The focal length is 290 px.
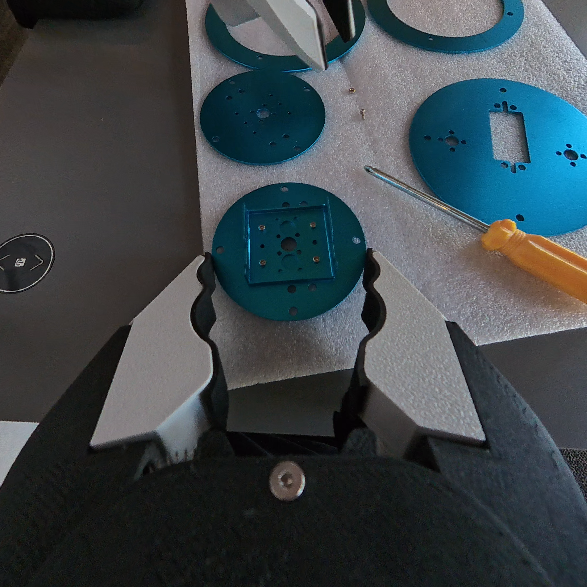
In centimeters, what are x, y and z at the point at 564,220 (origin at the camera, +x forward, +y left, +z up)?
(16.0, -14.9, 4.1)

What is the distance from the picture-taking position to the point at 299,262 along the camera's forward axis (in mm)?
147

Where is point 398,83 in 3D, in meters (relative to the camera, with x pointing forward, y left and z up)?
(0.193, -0.072, 0.145)

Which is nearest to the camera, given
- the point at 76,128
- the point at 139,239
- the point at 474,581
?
the point at 474,581

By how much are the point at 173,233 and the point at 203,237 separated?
0.059ft

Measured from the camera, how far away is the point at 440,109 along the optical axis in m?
0.184

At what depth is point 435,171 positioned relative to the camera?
0.555 ft

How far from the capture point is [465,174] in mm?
168

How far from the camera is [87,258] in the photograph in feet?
0.514

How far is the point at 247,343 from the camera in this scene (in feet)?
0.464

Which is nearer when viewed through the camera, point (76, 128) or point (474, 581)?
point (474, 581)

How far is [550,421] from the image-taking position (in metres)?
0.134

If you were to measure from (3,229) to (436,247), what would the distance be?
0.241 meters

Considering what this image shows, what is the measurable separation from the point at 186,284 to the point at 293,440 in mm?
84

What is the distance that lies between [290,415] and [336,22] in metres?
0.222

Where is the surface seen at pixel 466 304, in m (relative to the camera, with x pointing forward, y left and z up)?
(0.147, -0.086, -0.005)

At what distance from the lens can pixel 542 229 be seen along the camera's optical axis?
0.517 feet

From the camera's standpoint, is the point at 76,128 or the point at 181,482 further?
the point at 76,128

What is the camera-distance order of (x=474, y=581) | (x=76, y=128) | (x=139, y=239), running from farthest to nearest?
(x=76, y=128) → (x=139, y=239) → (x=474, y=581)

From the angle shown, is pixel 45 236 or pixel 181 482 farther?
pixel 45 236

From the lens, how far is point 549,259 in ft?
0.451

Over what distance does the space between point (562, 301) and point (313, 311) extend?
0.411 ft

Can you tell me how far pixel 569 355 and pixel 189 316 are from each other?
0.174 metres
